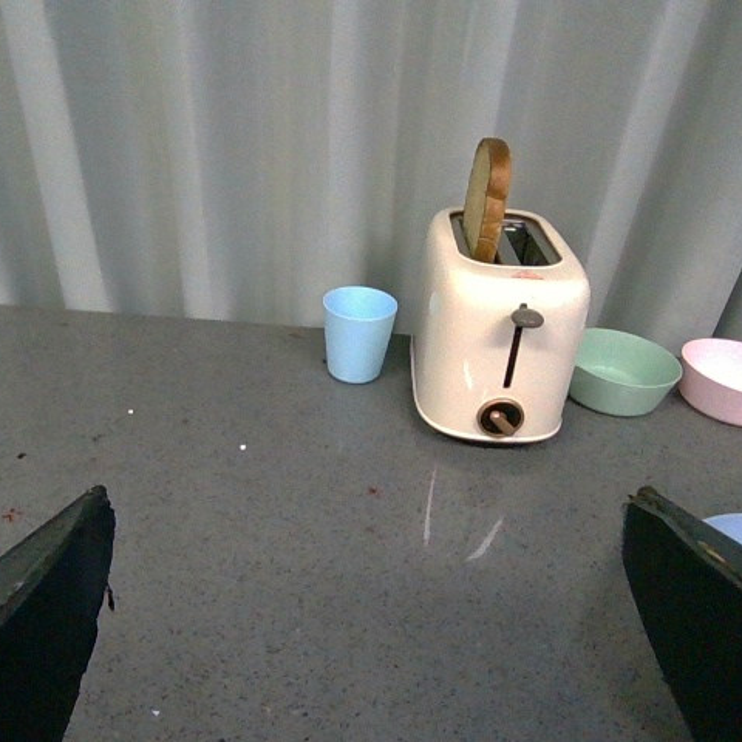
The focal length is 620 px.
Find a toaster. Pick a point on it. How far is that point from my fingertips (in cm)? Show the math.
Where the fingertips would meet: pixel (364, 509), depth ≈ 10.2 cm
Toaster: pixel (493, 343), depth ≈ 50.6 cm
Ahead = object depth - fingertip depth = 50.6 - 10.2 = 40.4 cm
Right of the fingertips ≈ 14.2 cm
Down from the fingertips ≈ -5.1 cm
Distance = √(ahead² + right² + down²) = √(40.4² + 14.2² + (-5.1)²) = 43.1 cm
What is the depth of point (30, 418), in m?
0.595
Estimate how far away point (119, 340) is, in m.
0.736
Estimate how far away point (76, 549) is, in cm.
8.4
